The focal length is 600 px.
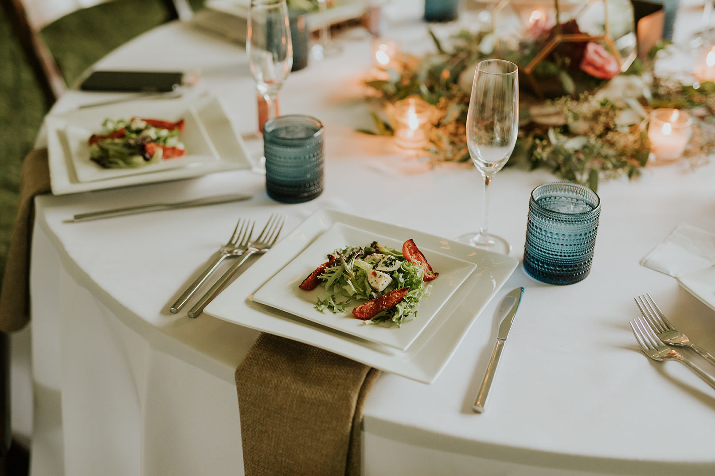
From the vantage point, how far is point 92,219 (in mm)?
1101

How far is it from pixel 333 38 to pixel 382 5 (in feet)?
0.68

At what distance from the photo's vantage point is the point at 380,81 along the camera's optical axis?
5.25ft

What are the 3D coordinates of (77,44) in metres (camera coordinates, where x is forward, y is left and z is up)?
(3.49, 1.64, 1.13)

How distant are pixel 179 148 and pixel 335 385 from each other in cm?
74

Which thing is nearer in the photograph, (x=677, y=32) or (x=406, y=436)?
(x=406, y=436)

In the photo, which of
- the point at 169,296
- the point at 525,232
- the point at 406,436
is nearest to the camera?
the point at 406,436

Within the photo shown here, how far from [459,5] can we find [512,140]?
1.45 metres

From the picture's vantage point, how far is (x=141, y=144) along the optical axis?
47.3 inches

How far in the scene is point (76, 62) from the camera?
340 centimetres

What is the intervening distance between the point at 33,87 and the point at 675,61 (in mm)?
2704

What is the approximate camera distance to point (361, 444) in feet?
2.43

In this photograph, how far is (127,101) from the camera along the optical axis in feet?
4.96

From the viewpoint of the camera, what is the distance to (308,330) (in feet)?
2.56

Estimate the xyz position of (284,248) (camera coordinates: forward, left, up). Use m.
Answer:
(0.96, 0.12, -0.02)

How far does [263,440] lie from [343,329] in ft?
0.58

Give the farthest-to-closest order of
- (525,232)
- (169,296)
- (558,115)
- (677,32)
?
(677,32)
(558,115)
(525,232)
(169,296)

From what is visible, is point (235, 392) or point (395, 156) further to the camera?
point (395, 156)

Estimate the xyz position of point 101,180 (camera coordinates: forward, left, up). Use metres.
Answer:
(1.15, 0.49, 0.11)

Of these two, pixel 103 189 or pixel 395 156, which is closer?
pixel 103 189

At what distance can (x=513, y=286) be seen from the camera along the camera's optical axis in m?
0.94

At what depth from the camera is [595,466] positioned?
2.19 feet

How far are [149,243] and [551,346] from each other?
68 cm
